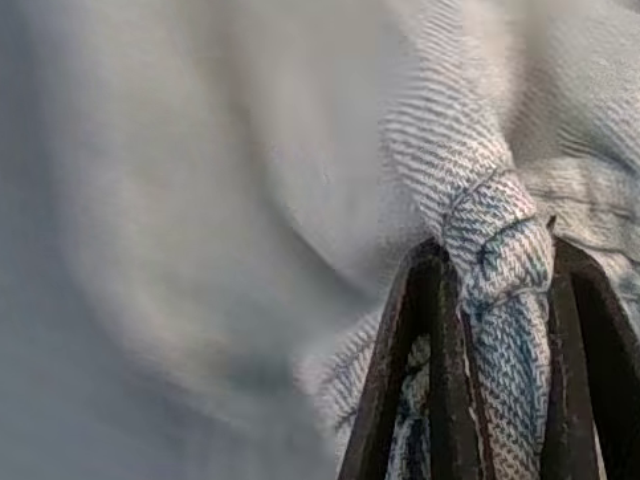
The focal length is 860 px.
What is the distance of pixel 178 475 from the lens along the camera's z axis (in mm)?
221

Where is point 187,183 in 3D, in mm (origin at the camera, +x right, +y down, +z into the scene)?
(-32, -14, 223)

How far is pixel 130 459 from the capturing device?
0.724 feet

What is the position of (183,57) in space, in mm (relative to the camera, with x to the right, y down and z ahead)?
(-34, -46, 228)

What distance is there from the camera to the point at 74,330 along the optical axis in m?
0.225

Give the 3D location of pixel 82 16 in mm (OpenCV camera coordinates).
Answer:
(-59, -57, 231)

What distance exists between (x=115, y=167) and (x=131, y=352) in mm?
47

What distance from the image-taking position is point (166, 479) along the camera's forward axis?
22.0 cm

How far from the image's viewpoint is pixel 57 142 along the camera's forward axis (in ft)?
0.755

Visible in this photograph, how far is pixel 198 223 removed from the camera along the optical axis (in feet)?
0.726

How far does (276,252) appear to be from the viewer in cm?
21.6

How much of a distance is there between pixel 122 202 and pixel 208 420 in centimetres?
6.0

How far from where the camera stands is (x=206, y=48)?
0.226 metres

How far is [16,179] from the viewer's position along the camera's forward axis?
229 mm
